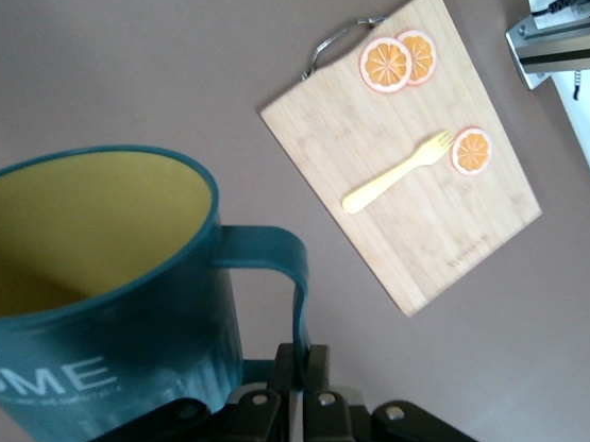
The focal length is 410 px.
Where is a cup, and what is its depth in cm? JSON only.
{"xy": [111, 324], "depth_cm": 10.5}
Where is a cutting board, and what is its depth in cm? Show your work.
Location: (439, 221)
Edges: (332, 215), (490, 101)
Span in the image = √((490 - 332)² + (215 - 101)²) = 195 px
Physical span ≈ 23.8 cm
Depth = focal length × physical span / span in the image = 410 × 23.8 / 195 = 50.0 cm
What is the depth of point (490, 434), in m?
0.70
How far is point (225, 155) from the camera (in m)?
0.46
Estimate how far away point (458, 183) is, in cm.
52.4
